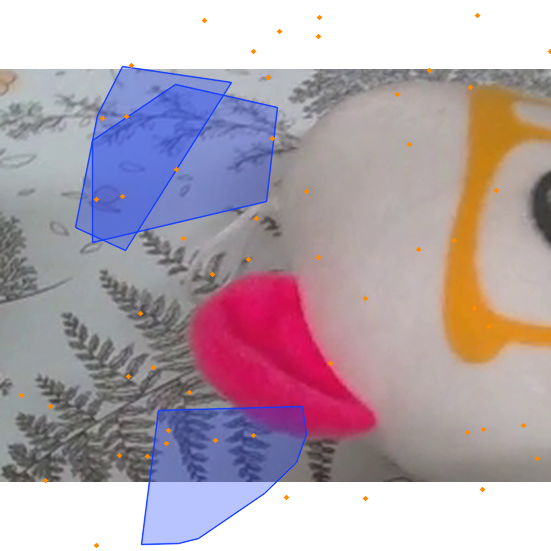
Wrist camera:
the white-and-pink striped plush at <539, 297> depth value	148 mm.
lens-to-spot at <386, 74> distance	314 mm.
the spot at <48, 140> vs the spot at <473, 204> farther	The spot at <48, 140>.
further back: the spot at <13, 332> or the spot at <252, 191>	The spot at <252, 191>.
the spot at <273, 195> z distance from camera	270 mm.
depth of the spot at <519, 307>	147 mm.
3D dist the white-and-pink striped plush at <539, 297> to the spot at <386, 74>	186 mm.
